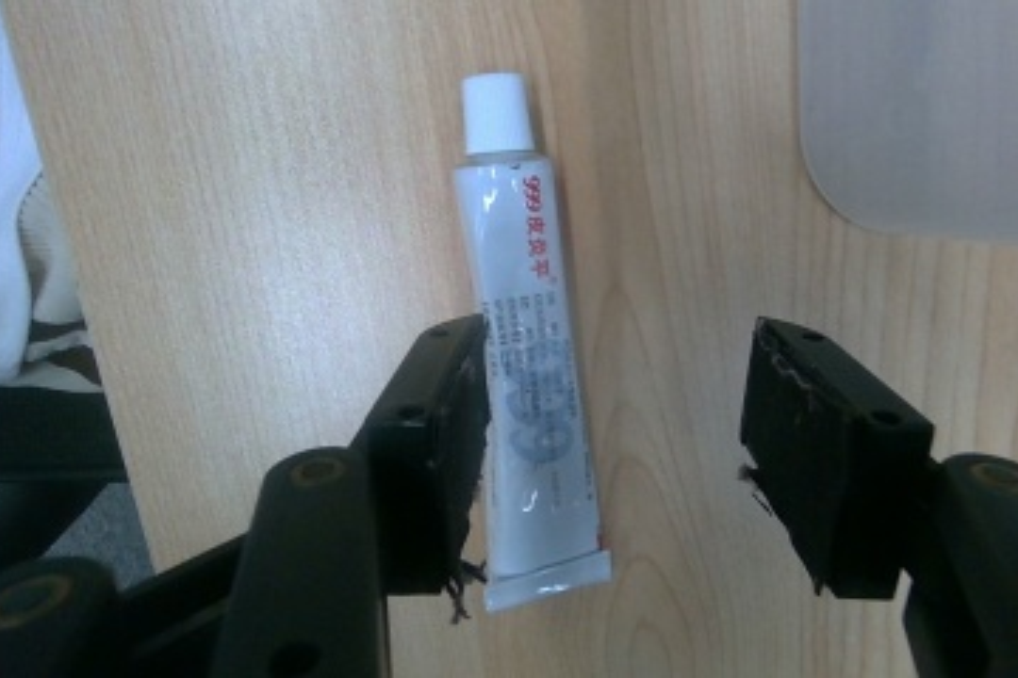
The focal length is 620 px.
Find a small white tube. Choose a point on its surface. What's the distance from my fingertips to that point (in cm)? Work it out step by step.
Where the fingertips would meet: pixel (604, 374), depth ≈ 11.2 cm
Small white tube: pixel (550, 557), depth ≈ 15.8 cm
Forward = object depth - fingertip depth = 15.8 - 11.2 = 4.6 cm
Right of the fingertips ≈ -1.0 cm
Down from the fingertips ≈ 5.0 cm
Total distance = √(forward² + right² + down²) = √(4.6² + (-1.0)² + 5.0²) = 6.9 cm
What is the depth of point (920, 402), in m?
0.169
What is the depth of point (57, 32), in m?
0.134
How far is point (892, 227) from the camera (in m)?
0.158
